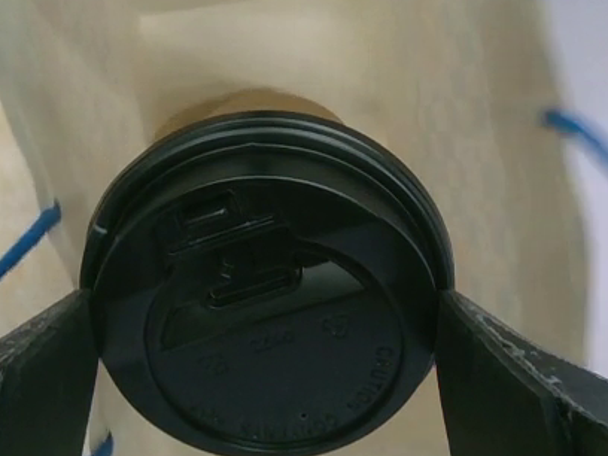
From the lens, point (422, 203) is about 14 cm away.
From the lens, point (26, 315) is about 40 cm away.
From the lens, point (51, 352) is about 11 cm away.
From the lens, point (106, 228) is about 14 cm away.
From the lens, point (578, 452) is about 8 cm away.
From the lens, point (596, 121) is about 69 cm away.
